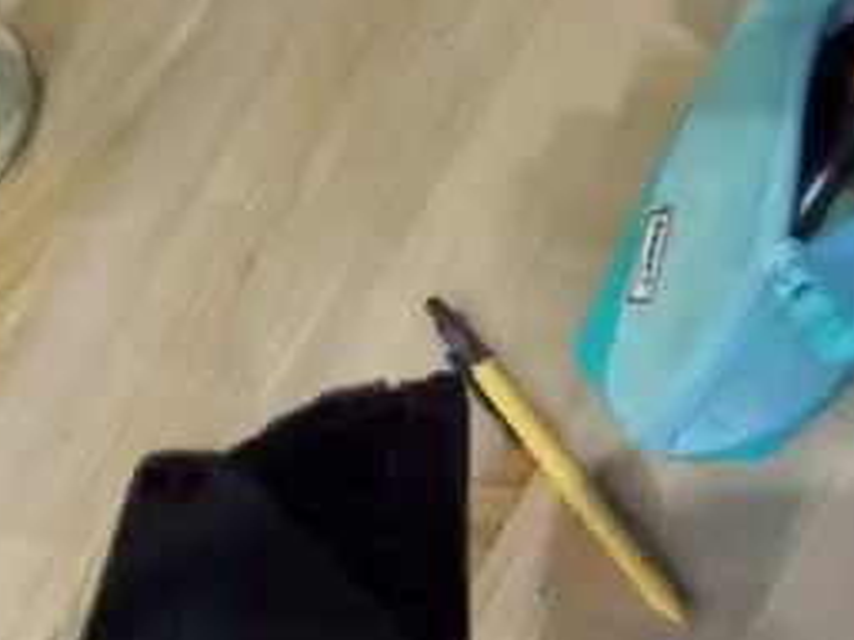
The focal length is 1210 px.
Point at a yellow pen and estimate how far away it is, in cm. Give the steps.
Location: (575, 481)
Endpoints: (427, 301), (682, 619)
Size in the image = sqrt((682 - 427)^2 + (619 - 301)^2) = 408 px
Physical size ≈ 14.7 cm
Depth = focal length * physical size / size in the image = 1210 * 14.7 / 408 = 43.6 cm
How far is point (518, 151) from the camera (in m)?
0.471
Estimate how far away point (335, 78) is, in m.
0.501
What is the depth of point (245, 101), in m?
0.510
